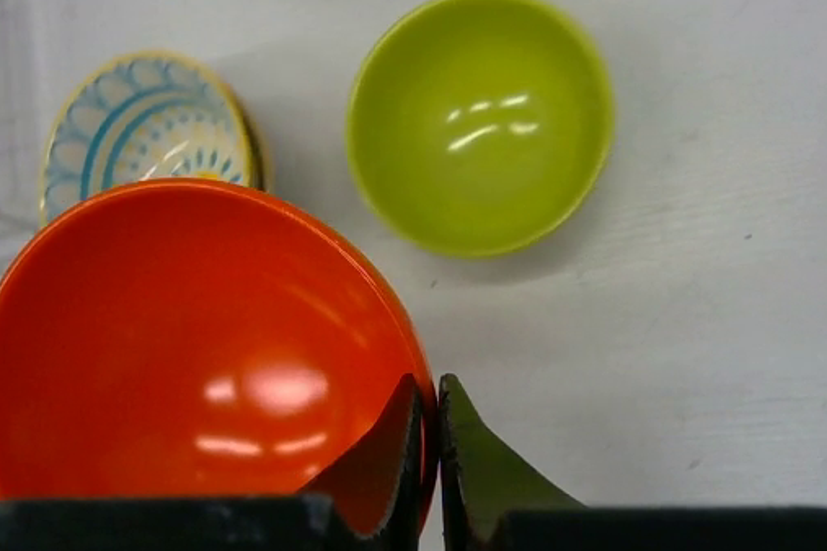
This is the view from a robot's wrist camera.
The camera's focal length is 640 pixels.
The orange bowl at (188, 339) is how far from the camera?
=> Around 17.3 cm.
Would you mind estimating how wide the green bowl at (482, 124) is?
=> My estimate is 10.8 cm.
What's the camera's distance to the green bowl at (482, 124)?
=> Looks like 29.6 cm.
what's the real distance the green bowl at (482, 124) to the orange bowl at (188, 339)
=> It's about 17.7 cm.
